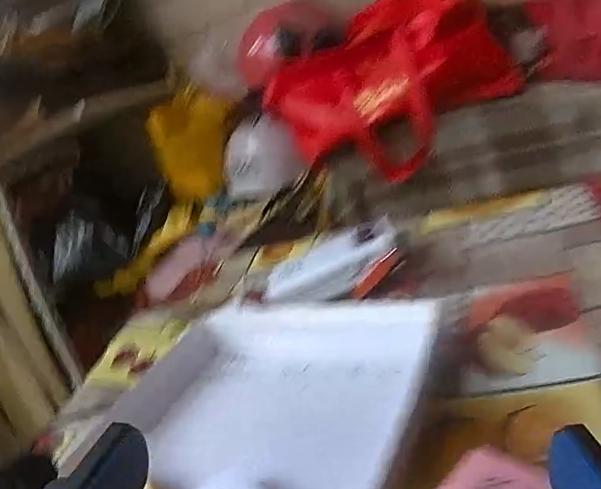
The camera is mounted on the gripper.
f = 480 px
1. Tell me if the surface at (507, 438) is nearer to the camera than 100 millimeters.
No
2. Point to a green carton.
Not visible
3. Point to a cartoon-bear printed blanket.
Not in frame
